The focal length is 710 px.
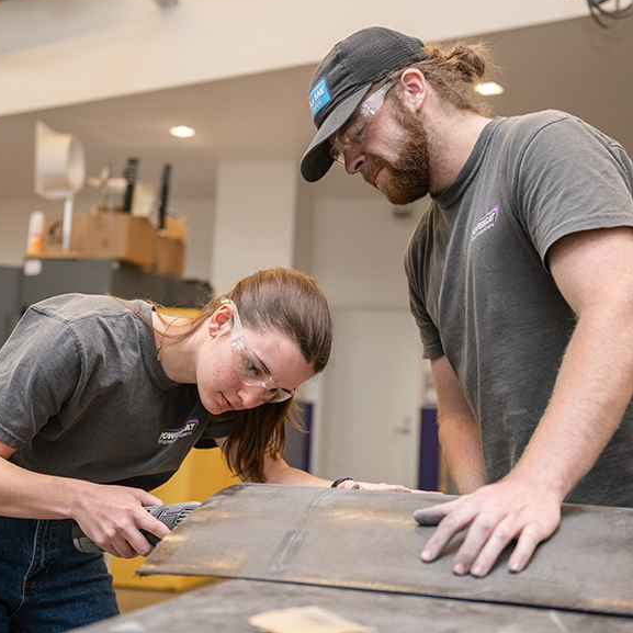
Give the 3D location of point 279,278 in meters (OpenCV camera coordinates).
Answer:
(-0.07, -0.07, 1.26)

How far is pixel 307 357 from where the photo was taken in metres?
1.23

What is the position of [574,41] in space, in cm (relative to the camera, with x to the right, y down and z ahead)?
(122, -130, 333)

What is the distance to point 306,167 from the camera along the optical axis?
131cm

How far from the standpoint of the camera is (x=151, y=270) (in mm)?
4034

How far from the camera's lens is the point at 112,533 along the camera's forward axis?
1005 mm

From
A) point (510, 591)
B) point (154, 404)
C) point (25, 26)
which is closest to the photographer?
point (510, 591)

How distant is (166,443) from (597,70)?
3.23 m

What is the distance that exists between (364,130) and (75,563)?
95 centimetres

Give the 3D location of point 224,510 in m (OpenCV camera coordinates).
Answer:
(-0.12, 0.25, 0.92)

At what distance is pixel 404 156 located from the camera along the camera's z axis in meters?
1.25

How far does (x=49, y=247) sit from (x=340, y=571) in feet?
11.9

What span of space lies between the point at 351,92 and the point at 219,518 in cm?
75

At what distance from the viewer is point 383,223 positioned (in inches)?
248

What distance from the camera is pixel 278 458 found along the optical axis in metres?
1.46

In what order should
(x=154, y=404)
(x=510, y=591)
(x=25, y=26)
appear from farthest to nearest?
(x=25, y=26), (x=154, y=404), (x=510, y=591)

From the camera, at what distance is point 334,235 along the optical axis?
6.35 meters

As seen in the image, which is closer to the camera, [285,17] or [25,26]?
[285,17]

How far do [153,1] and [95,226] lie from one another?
137 centimetres

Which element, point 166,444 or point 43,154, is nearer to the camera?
point 166,444

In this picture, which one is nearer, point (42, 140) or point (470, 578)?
point (470, 578)

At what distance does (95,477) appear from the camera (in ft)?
4.14

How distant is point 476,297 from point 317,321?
0.27 meters
